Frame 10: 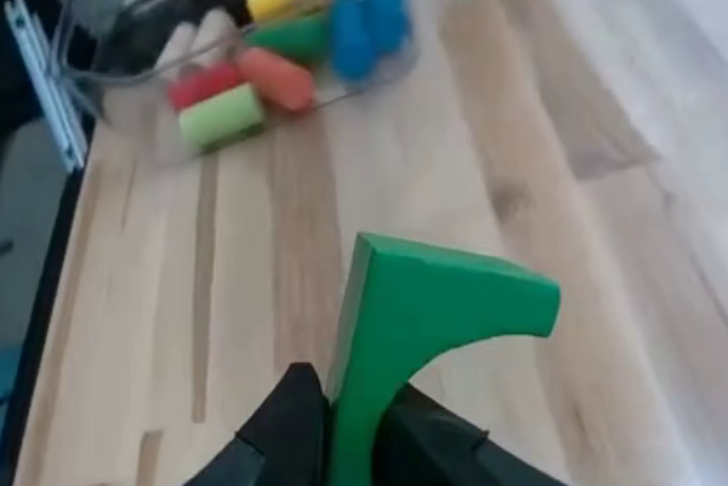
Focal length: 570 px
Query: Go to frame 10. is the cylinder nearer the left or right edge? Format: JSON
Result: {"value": "left"}
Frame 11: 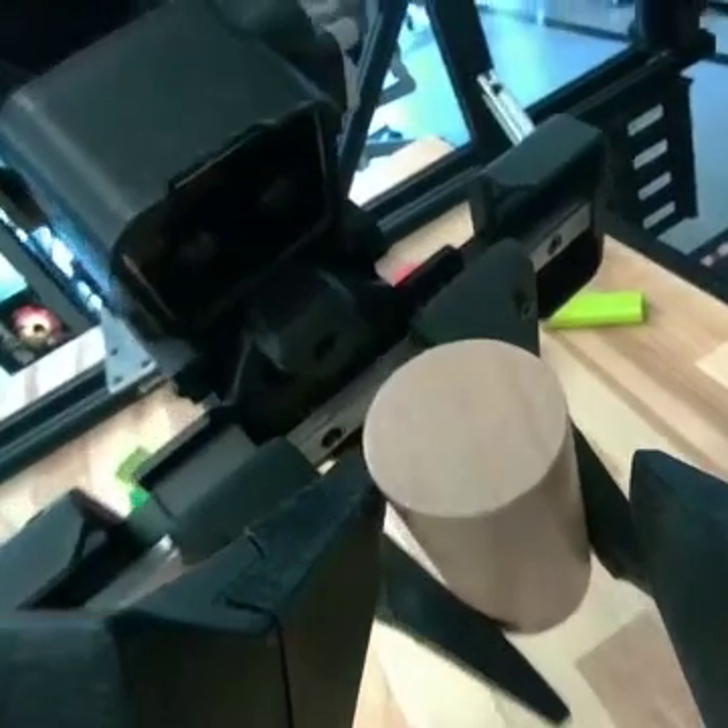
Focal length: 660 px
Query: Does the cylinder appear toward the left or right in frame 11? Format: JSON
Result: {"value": "right"}
